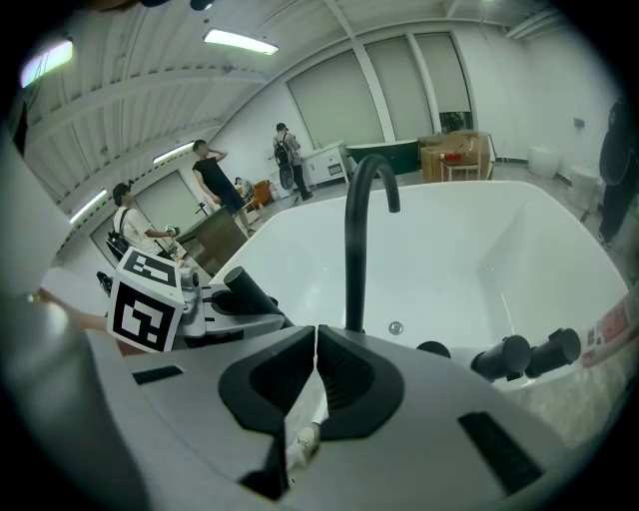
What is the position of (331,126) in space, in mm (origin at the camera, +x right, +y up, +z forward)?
(255, 2696, 2649)

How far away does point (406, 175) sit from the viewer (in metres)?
2.203

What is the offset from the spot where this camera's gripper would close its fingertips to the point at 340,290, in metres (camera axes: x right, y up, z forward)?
(0.137, -0.185, 0.805)

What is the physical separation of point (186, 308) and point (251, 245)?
702mm

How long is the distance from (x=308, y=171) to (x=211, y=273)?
269.5cm

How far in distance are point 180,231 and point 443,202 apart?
637.4 cm

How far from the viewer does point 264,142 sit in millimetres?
3262

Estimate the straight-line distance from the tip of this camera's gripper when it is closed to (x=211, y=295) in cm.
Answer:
16.0

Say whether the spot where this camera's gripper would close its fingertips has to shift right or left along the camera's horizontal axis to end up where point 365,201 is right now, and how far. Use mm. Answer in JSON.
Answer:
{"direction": "right", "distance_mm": 56}

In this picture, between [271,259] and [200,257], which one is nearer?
[271,259]

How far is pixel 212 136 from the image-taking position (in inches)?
130.24

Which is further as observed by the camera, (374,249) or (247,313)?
(374,249)

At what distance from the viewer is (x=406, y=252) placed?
0.736 meters

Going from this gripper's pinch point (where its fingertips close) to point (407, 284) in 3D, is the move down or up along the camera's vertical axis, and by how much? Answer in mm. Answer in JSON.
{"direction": "down", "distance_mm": 126}

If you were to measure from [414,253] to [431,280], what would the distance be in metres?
0.187

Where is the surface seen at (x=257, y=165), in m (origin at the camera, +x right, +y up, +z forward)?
(-1.807, 2.518, 3.792)

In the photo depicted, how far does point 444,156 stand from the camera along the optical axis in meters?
1.147

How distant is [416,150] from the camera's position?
2005mm

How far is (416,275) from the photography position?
2.436 ft

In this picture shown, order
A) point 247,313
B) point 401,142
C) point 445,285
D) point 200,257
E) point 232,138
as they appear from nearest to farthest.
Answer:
point 247,313 < point 445,285 < point 200,257 < point 401,142 < point 232,138

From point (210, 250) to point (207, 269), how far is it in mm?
709

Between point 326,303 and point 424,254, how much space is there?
2.050 feet

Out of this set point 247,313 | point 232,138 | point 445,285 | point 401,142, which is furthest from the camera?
point 232,138

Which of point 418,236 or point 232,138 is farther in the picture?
point 232,138

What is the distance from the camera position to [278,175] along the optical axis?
3.542m

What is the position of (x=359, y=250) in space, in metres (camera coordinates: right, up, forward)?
(0.043, 0.003, 0.158)

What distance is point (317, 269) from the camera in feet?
3.349
